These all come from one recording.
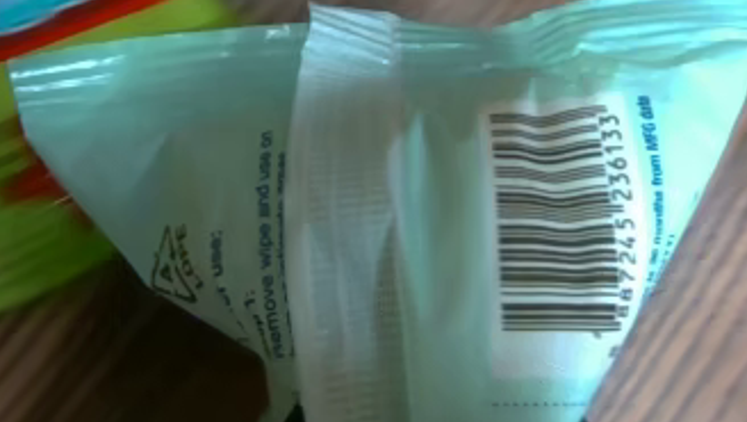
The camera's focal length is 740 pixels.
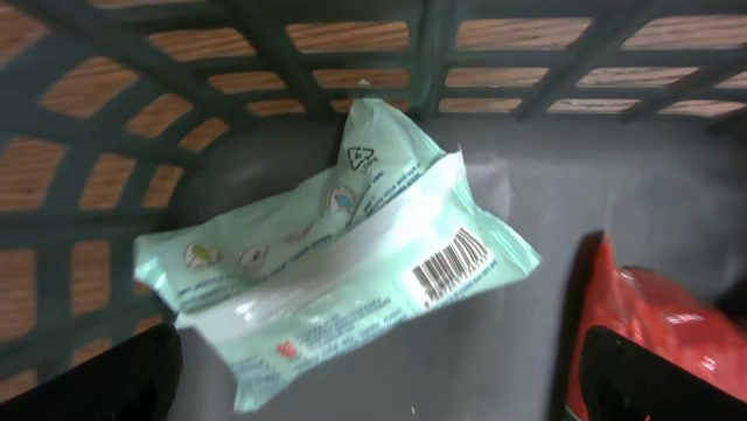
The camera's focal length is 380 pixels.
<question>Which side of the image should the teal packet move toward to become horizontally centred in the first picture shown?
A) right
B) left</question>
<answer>B)</answer>
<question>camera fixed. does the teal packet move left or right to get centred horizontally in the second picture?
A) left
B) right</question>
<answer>B)</answer>
